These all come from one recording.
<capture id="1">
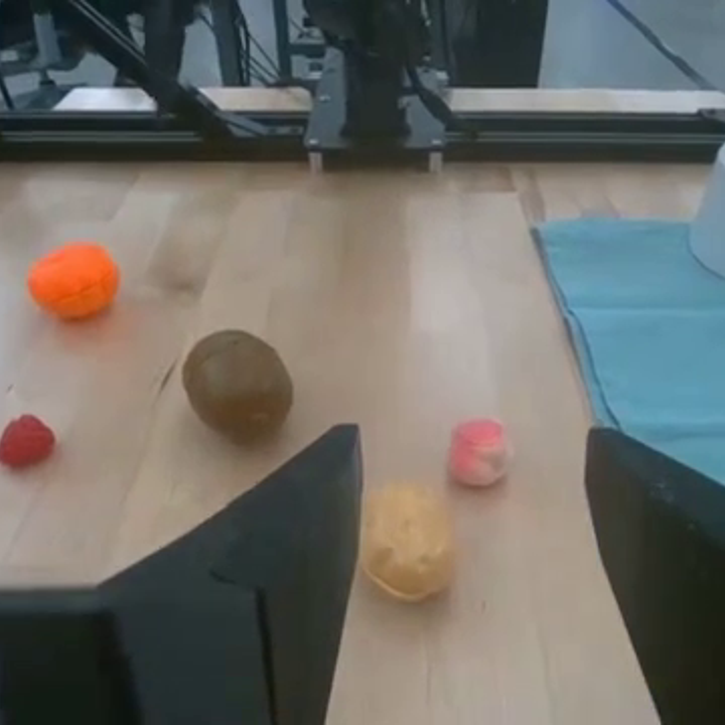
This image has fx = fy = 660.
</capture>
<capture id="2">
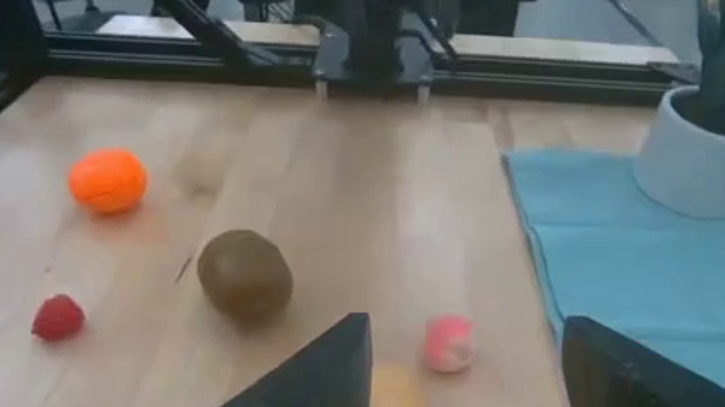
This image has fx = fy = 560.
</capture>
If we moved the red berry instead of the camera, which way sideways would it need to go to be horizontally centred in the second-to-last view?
right
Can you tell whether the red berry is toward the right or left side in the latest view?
left
